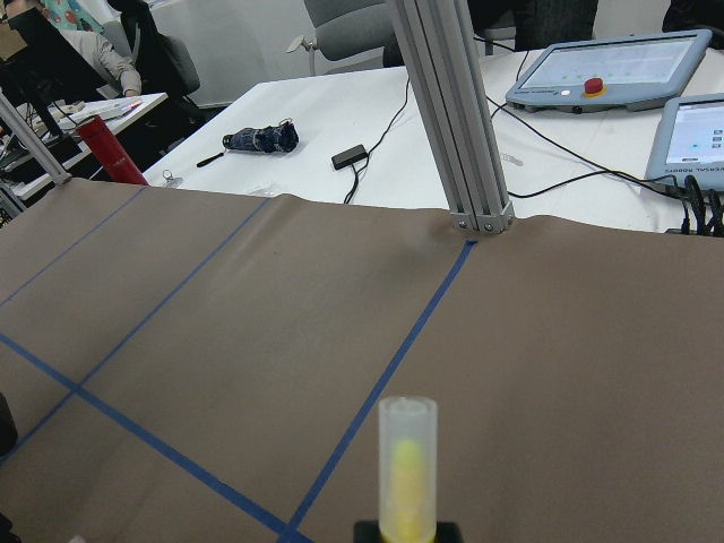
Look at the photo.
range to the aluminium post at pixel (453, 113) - 50.9 cm
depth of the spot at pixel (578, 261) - 51.9 cm
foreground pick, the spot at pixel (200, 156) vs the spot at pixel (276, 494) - The spot at pixel (276, 494)
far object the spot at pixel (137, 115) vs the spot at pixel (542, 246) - The spot at pixel (137, 115)
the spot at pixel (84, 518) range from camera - 50.7 cm
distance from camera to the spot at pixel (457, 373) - 47.5 cm
